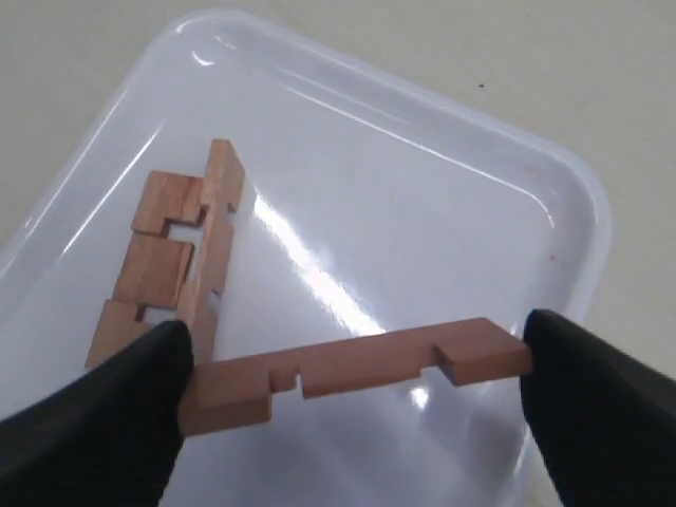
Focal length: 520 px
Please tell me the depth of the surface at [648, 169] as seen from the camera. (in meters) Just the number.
0.209
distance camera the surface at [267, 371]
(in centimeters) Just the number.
11.6
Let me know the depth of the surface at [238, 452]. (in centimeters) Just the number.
17.5
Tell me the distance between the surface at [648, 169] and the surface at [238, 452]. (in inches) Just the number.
7.4
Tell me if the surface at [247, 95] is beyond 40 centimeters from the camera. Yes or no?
No
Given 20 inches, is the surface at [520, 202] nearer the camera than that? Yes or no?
Yes
